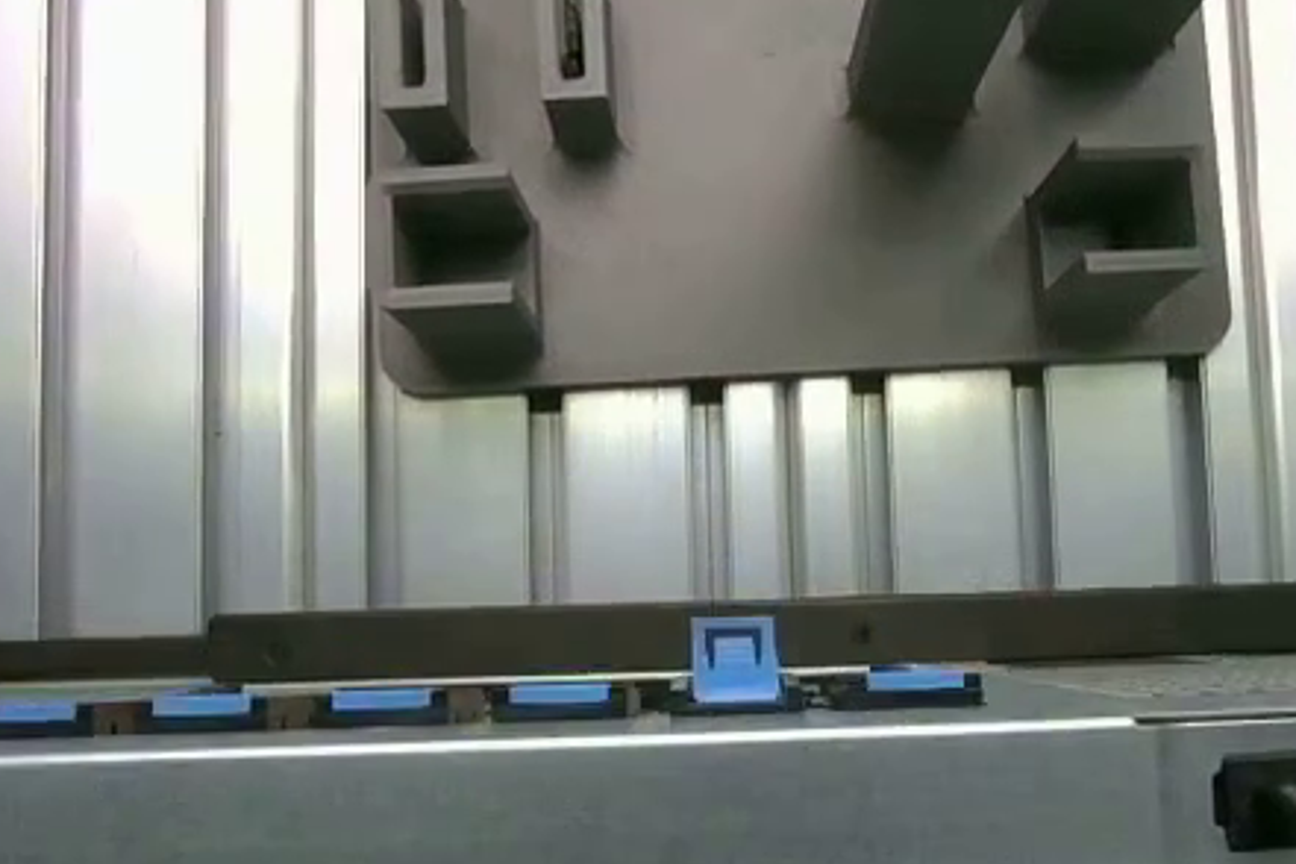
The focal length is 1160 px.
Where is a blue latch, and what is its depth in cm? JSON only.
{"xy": [736, 648], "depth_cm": 15.3}
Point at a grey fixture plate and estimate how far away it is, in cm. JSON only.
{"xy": [756, 236], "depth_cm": 28.6}
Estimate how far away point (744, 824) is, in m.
0.11
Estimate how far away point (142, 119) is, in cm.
29.2
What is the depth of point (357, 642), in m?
0.27
